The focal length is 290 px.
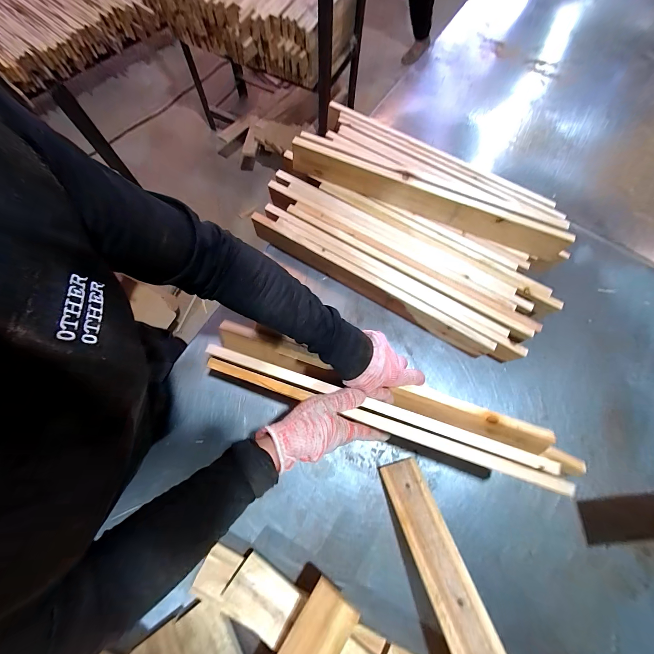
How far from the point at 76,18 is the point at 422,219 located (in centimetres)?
220.7

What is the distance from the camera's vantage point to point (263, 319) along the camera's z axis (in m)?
0.353

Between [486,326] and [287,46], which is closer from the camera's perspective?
[486,326]

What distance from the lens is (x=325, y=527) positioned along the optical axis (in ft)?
1.458

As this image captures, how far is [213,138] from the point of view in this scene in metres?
1.554

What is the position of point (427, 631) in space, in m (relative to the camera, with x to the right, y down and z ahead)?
(0.142, 0.430, 0.408)

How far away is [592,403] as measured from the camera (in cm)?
51.1

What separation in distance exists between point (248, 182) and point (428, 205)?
1542 mm

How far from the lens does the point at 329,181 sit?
567mm

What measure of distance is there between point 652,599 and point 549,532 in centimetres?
15.5

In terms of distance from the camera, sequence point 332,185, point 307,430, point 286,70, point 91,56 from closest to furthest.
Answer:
point 307,430 → point 332,185 → point 286,70 → point 91,56

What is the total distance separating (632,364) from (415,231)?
0.464 metres

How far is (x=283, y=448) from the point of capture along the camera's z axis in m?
0.320

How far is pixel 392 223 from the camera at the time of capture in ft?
1.797

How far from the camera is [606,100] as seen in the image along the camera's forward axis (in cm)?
94.0

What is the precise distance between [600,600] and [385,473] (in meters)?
0.359

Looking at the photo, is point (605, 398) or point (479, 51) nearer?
point (605, 398)

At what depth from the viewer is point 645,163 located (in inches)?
27.14

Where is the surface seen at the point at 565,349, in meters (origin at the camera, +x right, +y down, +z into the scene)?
(0.444, 0.042, 0.537)

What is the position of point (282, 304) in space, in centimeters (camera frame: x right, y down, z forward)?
(-5.1, -2.6, 33.1)

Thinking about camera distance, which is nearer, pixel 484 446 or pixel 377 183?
pixel 484 446

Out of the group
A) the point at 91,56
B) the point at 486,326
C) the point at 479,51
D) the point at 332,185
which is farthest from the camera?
the point at 91,56

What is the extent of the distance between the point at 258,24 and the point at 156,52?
1.249 metres
